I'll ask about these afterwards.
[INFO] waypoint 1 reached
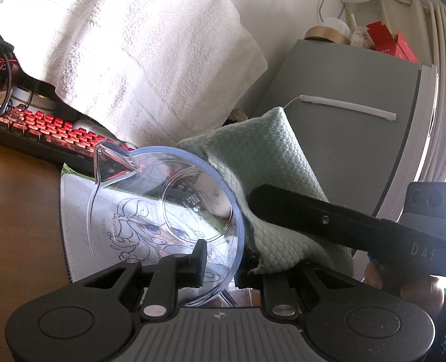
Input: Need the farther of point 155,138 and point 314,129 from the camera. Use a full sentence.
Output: Between point 155,138 and point 314,129, the one lying at greater depth is point 314,129.
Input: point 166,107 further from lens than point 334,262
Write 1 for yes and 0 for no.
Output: 1
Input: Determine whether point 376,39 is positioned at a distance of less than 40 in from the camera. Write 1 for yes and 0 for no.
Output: 1
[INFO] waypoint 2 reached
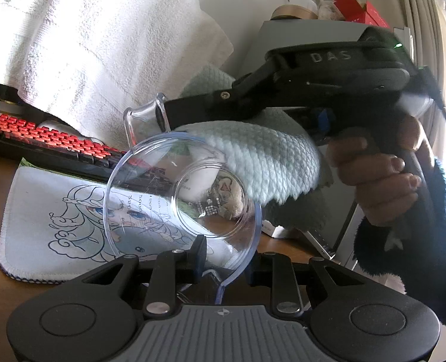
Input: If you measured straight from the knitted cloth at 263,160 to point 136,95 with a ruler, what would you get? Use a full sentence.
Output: In the real scene, the knitted cloth at 263,160 and point 136,95 are separated by 15.9 in, point to point.
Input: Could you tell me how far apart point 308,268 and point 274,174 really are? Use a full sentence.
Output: Taking depth into account, point 308,268 and point 274,174 are 1.8 in apart.
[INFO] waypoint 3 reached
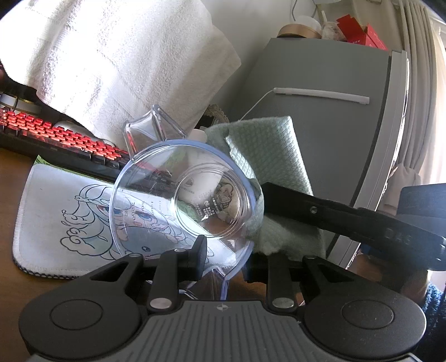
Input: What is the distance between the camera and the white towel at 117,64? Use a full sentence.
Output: Along the camera's viewing axis, the white towel at 117,64 is 11.7 in out.
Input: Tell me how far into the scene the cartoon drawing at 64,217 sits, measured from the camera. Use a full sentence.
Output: The distance between the lens and the cartoon drawing at 64,217 is 4.6 in.
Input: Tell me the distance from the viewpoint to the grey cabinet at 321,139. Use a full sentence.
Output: The distance between the lens and the grey cabinet at 321,139 is 18.6 in.
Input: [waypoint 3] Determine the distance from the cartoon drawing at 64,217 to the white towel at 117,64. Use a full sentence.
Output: The actual distance between the cartoon drawing at 64,217 and the white towel at 117,64 is close to 13.0 in.
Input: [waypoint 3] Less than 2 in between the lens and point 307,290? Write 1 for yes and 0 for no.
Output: 0
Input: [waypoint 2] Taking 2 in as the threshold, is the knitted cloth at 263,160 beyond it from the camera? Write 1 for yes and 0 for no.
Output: 1
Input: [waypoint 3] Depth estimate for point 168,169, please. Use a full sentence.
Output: From where the picture was taken, point 168,169 is about 5.0 in away.
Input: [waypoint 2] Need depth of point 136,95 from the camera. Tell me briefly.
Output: From the lens, point 136,95 is about 16.1 in away.
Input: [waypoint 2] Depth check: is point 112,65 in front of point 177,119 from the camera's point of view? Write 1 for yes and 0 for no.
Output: 0
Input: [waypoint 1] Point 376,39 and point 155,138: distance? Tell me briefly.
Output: The estimated distance from point 155,138 to point 376,39 is 31.4 in.
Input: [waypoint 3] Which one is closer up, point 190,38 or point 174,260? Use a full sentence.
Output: Out of point 190,38 and point 174,260, closest to the camera is point 174,260.
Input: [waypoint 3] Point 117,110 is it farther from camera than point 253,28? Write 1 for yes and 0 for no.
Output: 0
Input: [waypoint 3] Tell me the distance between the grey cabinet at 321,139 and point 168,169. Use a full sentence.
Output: Measured point to point, the grey cabinet at 321,139 and point 168,169 are 18.2 in apart.
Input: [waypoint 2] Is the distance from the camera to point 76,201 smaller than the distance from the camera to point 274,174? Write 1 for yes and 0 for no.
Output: 0
